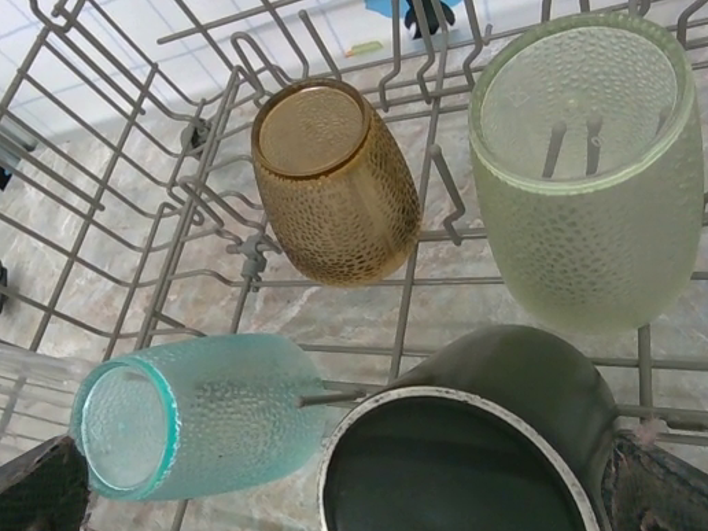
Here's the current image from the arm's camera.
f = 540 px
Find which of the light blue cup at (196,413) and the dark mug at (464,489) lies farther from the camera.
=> The light blue cup
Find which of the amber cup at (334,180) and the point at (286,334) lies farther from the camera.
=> The point at (286,334)
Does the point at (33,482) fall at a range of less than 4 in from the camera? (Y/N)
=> Y
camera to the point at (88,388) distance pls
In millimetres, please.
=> About 208 mm
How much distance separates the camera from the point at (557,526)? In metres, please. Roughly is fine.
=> About 0.13 m
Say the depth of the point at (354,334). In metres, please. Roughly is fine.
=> About 0.33 m
